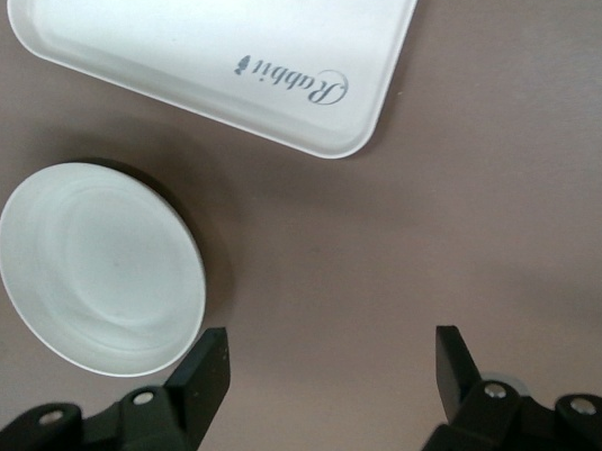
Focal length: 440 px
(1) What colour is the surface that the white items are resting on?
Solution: Brown
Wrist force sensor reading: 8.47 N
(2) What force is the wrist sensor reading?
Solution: 8.47 N
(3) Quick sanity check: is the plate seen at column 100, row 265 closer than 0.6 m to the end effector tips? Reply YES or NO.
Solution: YES
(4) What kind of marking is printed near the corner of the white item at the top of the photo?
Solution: Lettering
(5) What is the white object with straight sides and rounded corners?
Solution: A shallow tray
